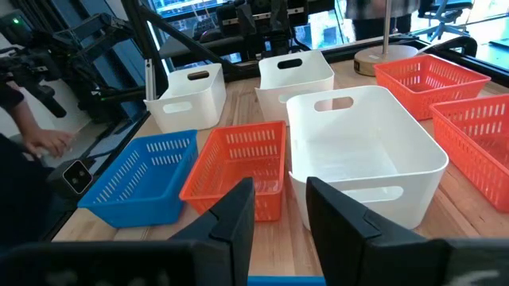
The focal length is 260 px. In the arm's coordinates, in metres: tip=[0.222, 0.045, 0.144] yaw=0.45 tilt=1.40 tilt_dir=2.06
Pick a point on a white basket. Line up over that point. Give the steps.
White basket: pixel (363, 146)
Where the gripper would land: below the picture
Gap right in the picture: about 0.117 m
Gap up in the picture: about 0.244 m
Picture right, in the arm's axes = (cos(yaw), sin(yaw)) = (cos(0.45), sin(0.45)) = (0.900, 0.435)
Picture up, in the arm's axes = (-sin(yaw), cos(yaw)) = (-0.435, 0.900)
Move = gap right * picture right + gap up * picture up = 0.117 * (0.900, 0.435) + 0.244 * (-0.435, 0.900) = (-0.001, 0.270) m
New position = tip + move = (0.222, 0.045) + (-0.001, 0.270) = (0.221, 0.315) m
Length of the move = sqrt((-0.001)^2 + 0.270^2) = 0.270 m
Lined up before the move (within 0.02 m)? 0.270 >= 0.02, so no
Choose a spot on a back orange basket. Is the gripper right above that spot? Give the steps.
Back orange basket: pixel (471, 120)
Where the gripper would land: below the picture
Gap right in the picture: about 0.255 m
Gap up in the picture: about 0.228 m
Picture right, in the arm's axes = (cos(yaw), sin(yaw)) = (cos(0.45), sin(0.45)) = (0.900, 0.435)
Picture up, in the arm's axes = (-sin(yaw), cos(yaw)) = (-0.435, 0.900)
Move = gap right * picture right + gap up * picture up = 0.255 * (0.900, 0.435) + 0.228 * (-0.435, 0.900) = (0.130, 0.316) m
New position = tip + move = (0.222, 0.045) + (0.130, 0.316) = (0.352, 0.361) m
Length of the move = sqrt(0.130^2 + 0.316^2) = 0.342 m
Lined up (within 0.02 m)? 0.342 >= 0.02, so no
